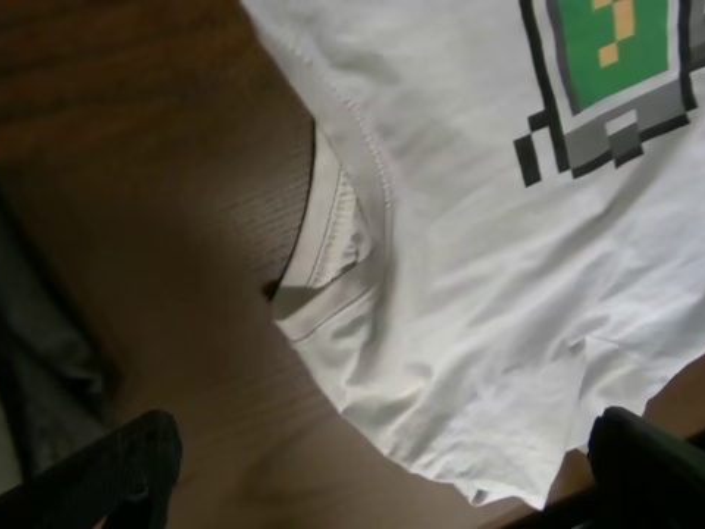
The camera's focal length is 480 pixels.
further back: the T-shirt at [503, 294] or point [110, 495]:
the T-shirt at [503, 294]
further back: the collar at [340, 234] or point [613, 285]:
point [613, 285]
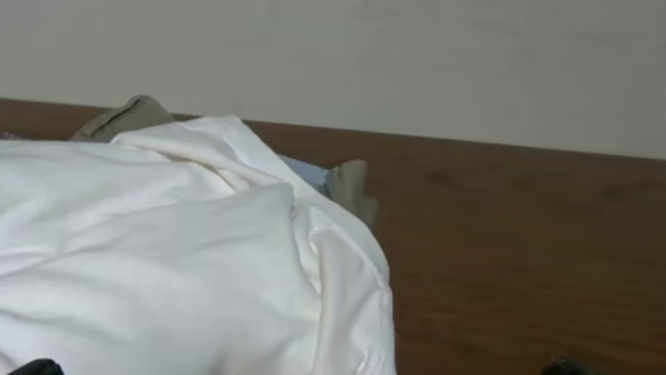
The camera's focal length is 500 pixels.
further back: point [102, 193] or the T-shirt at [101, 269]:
point [102, 193]
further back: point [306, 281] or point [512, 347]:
point [512, 347]
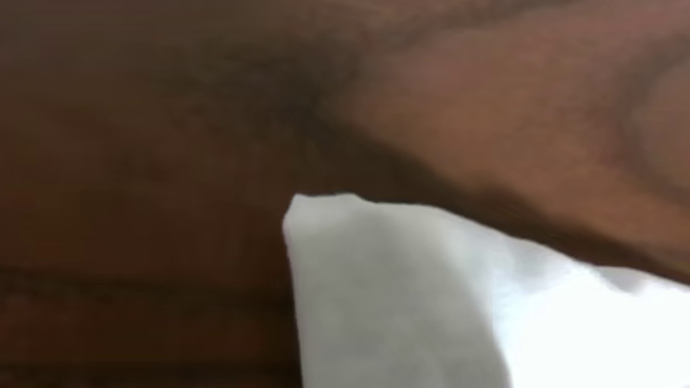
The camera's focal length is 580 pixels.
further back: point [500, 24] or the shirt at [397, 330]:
point [500, 24]
